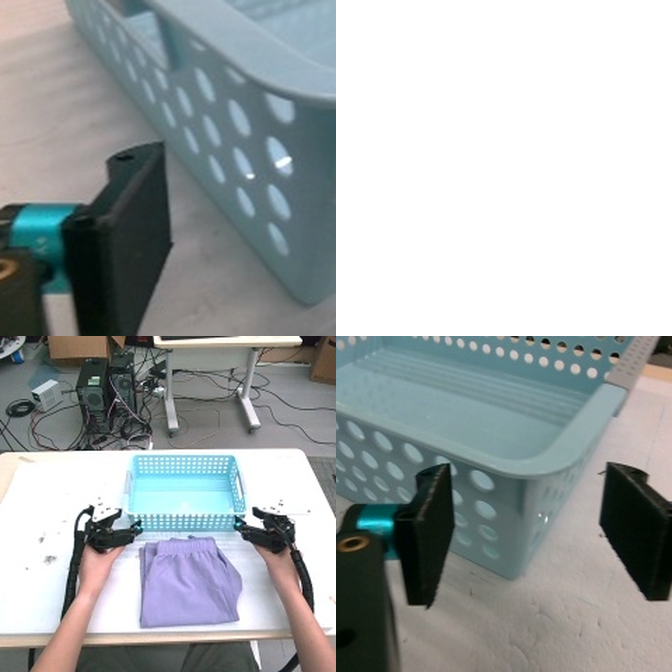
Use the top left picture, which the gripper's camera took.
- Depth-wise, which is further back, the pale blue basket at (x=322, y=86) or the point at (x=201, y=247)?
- The more distant is the point at (x=201, y=247).
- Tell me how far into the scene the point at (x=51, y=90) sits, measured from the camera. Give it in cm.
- I'd say 21.4 centimeters.
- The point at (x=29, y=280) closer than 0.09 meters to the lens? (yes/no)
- yes
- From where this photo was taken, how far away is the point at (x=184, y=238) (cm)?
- The point at (x=184, y=238) sits about 15.2 centimeters away.
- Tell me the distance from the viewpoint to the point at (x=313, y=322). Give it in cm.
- Estimated at 12.7 centimeters.
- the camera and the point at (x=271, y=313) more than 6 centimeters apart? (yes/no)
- yes
